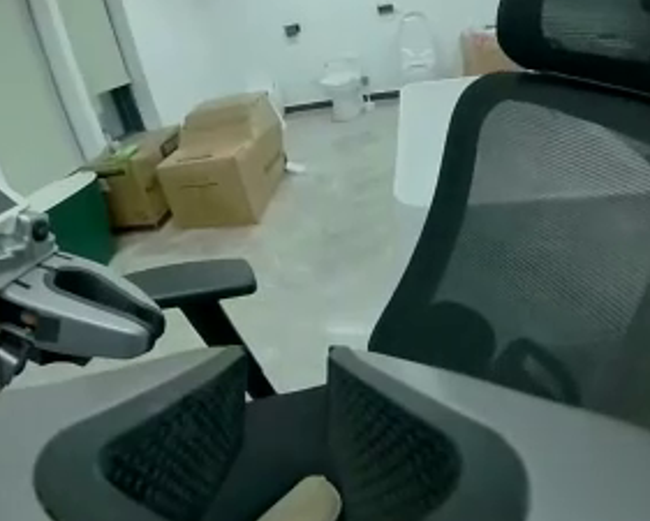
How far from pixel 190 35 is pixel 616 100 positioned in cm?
422.5

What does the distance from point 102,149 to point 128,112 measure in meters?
0.87

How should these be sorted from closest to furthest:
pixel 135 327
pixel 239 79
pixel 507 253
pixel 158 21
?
pixel 135 327 < pixel 507 253 < pixel 158 21 < pixel 239 79

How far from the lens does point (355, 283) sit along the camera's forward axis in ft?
5.19

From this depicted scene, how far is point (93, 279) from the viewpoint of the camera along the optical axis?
23.4 centimetres

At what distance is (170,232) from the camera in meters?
2.16

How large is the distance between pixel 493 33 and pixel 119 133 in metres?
3.87

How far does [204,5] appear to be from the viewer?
3380 mm

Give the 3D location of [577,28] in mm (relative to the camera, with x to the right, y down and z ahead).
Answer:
(267, -220, 268)

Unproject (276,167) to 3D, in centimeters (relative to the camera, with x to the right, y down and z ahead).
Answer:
(-34.2, -64.8, 239.1)

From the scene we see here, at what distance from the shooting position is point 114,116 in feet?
9.34

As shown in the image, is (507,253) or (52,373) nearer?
(507,253)

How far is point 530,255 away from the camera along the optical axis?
1.287ft

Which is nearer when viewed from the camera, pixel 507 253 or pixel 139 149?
pixel 507 253

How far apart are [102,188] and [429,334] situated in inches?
89.34

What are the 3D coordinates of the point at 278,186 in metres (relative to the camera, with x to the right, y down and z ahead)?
(-0.332, -0.527, 2.461)

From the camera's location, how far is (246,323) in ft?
4.88

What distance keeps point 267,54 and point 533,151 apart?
4.18m

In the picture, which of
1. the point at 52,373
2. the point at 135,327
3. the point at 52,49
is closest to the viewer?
the point at 135,327

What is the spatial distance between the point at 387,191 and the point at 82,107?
234.6 cm

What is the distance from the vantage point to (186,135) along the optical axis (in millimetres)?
2118

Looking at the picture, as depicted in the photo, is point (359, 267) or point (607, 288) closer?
point (607, 288)

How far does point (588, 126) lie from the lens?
30.9 cm
